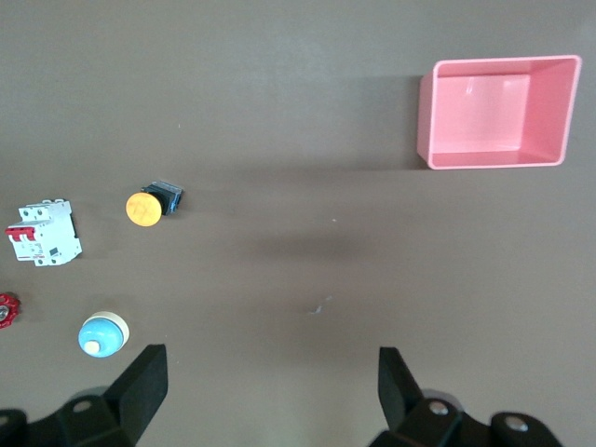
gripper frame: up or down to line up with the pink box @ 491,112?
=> up
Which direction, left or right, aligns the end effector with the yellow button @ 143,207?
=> left
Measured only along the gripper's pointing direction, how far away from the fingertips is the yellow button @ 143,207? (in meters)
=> 0.244 m
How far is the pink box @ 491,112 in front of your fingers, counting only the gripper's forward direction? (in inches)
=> 11.4 in
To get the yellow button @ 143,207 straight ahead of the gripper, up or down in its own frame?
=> up
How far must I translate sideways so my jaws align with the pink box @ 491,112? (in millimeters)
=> 246 mm to the right
